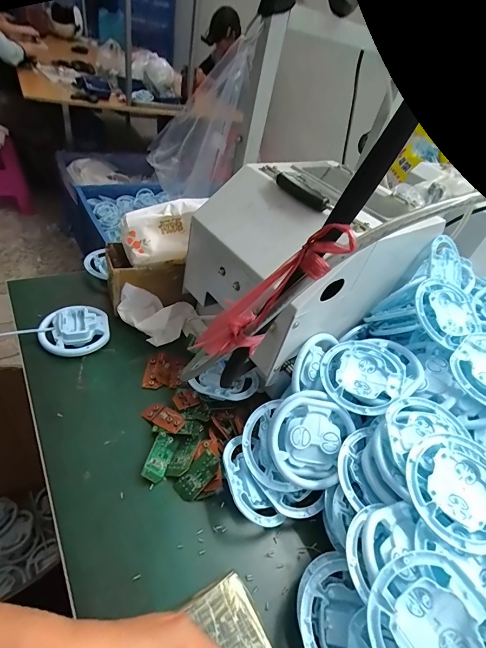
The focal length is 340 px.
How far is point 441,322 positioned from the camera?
44.5cm

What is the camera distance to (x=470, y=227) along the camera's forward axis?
0.62 metres

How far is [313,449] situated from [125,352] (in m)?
0.32

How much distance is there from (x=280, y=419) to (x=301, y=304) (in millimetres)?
139

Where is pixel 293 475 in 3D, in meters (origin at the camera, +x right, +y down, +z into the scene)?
(0.058, 0.176, 0.393)

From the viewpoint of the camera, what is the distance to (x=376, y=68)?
2.184 feet

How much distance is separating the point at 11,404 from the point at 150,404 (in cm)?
45.7

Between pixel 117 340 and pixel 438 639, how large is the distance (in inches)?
19.95

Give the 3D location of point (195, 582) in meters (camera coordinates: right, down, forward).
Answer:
(-0.048, 0.263, 0.344)

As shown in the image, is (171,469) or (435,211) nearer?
(435,211)

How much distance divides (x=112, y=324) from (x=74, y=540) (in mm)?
311

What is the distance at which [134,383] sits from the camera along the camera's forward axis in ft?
1.65

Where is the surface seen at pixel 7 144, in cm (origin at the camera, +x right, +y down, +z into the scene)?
(-102.8, -78.7, 148.2)

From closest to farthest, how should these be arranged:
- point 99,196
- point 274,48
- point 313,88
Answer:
point 274,48 < point 313,88 < point 99,196

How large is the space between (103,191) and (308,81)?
1243 mm

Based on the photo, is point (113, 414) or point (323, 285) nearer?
point (323, 285)

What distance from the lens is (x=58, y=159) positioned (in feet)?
5.49

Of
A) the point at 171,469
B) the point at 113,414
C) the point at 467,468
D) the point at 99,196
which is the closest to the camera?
the point at 467,468

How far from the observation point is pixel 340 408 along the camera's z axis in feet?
1.34

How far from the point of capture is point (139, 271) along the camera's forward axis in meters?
0.55

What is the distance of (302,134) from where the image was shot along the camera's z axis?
660mm

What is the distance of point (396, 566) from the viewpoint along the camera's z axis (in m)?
0.29
